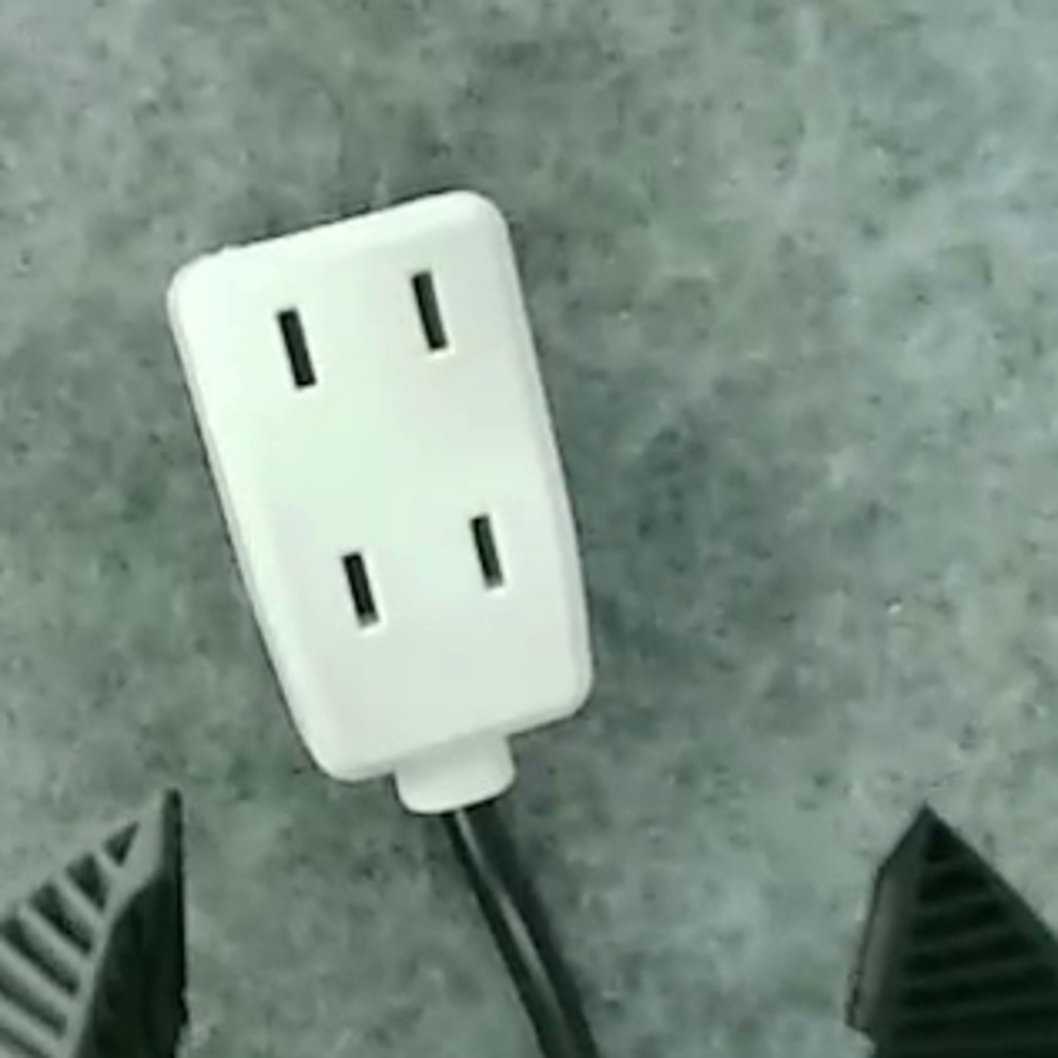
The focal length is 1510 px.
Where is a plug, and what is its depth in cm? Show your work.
Position in the image: (356, 349)
Edge pixels: (327, 227), (475, 801)
Size in pixels = √((475 - 327)² + (801 - 227)²) = 593 px
Actual size ≈ 5.6 cm
Depth = focal length · actual size / size in pixels = 1510 · 5.6 / 593 = 14.3 cm
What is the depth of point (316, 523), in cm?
13.2
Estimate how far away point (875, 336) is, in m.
0.162
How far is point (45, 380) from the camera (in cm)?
15.0
